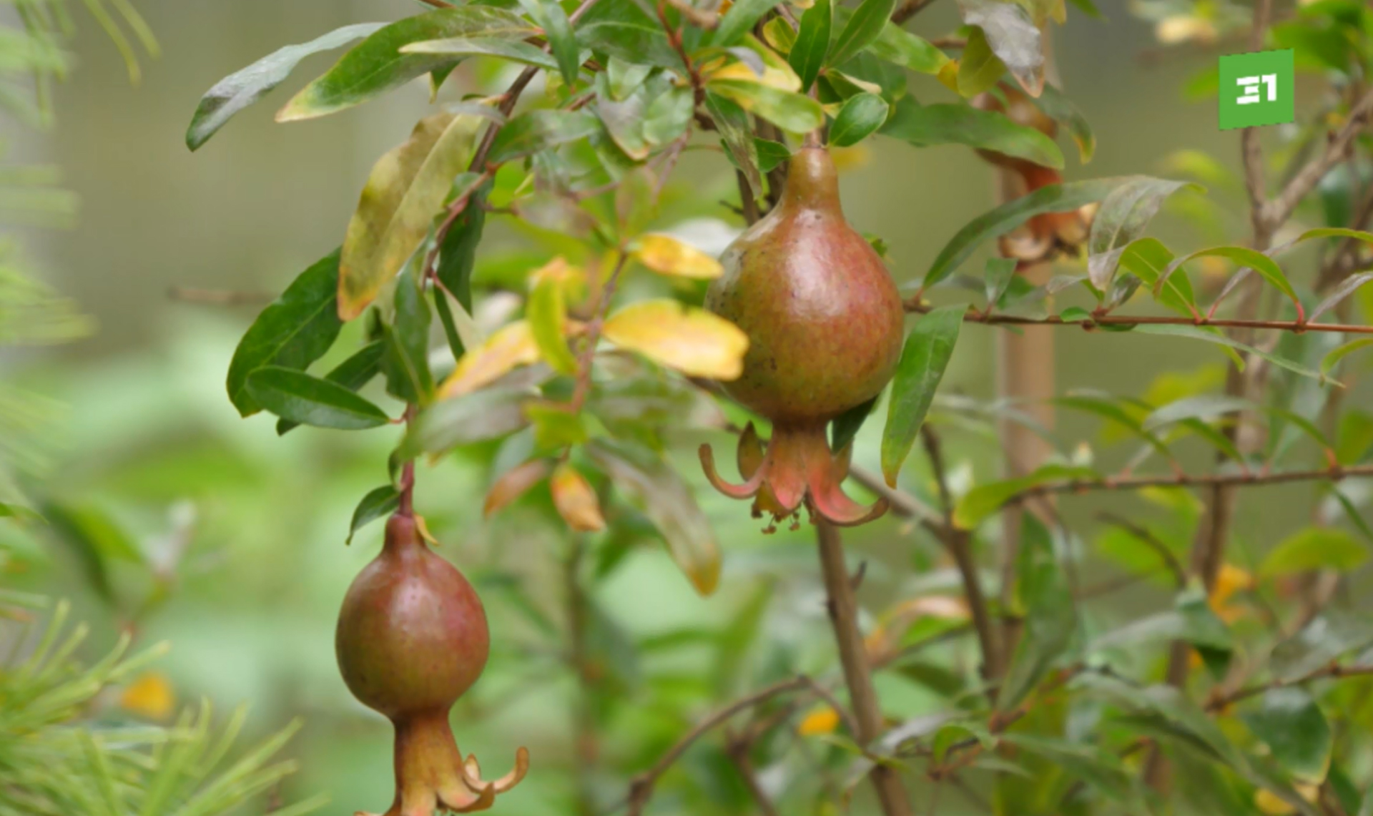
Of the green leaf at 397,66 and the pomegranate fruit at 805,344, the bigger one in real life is the pomegranate fruit.
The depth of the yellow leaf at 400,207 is 16 inches.
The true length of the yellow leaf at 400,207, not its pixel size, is 2 inches.
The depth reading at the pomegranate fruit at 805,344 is 16 inches.
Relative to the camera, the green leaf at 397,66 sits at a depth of 17 inches.
